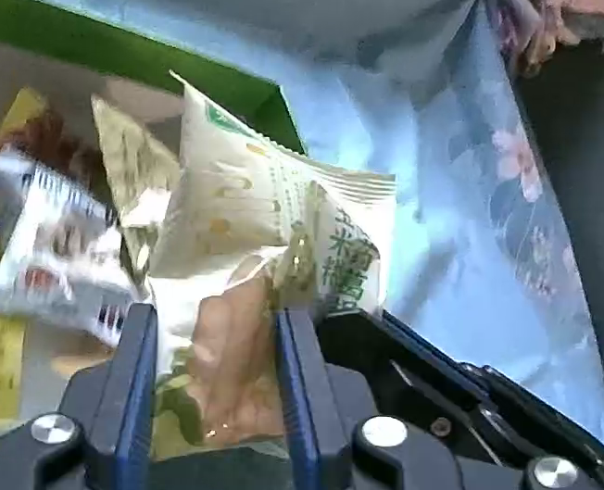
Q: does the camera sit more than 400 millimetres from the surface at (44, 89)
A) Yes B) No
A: B
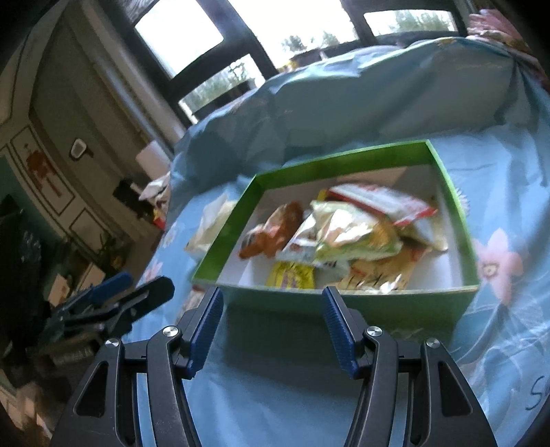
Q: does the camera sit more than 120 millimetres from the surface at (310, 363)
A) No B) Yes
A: B
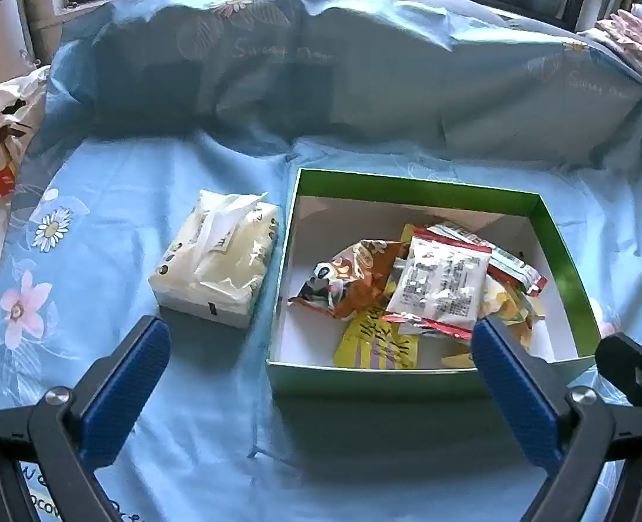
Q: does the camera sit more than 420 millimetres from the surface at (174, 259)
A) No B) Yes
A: A
